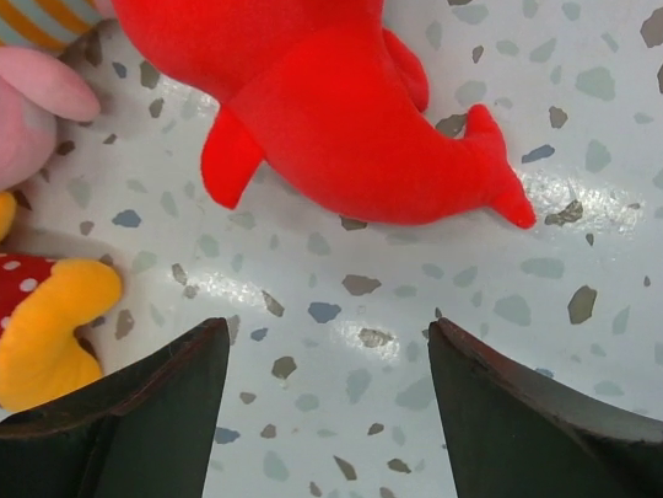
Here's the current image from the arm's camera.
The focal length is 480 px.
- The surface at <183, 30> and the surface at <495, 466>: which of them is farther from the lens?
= surface at <183, 30>
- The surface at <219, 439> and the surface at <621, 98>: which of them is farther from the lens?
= surface at <219, 439>
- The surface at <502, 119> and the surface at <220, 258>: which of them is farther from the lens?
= surface at <220, 258>
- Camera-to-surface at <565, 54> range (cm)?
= 24.1
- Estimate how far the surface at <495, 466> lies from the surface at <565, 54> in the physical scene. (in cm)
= 22.2
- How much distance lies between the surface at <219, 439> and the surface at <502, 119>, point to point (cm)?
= 24.7
